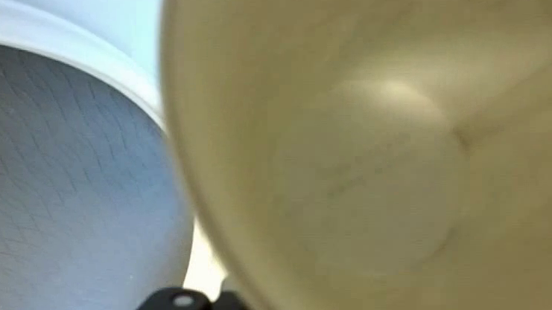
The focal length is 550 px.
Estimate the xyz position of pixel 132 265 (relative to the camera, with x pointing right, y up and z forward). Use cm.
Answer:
(-11.2, -8.7, 42.2)

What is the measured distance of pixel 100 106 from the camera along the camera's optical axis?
32.1 centimetres

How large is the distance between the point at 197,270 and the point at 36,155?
8.96 inches

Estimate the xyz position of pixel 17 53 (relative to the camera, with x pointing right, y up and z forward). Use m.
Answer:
(-0.126, 0.049, 0.272)

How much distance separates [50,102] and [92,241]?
4.66 inches

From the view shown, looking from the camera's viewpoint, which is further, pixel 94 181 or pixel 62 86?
pixel 94 181

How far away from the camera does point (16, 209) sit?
0.315 m

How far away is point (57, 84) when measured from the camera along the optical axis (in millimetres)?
295

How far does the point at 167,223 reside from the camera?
42.7 cm

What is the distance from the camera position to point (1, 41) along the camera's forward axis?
10.34 inches

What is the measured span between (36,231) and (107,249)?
0.066m

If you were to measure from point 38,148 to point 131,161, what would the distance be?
0.068m

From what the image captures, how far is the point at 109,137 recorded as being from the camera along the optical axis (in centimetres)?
33.8

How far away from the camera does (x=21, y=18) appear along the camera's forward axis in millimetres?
268

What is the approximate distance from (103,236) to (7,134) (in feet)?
0.381

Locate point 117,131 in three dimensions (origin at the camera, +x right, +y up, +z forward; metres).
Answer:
(-0.098, 0.014, 0.340)

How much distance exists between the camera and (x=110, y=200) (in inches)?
14.45

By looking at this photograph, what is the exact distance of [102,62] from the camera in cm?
29.9
